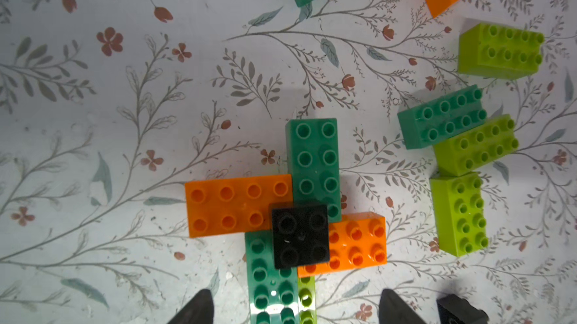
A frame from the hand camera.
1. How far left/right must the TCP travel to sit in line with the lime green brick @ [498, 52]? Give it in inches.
6.5 inches right
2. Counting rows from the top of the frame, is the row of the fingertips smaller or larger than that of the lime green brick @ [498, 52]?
larger
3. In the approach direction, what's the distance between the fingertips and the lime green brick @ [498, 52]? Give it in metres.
about 0.142 metres
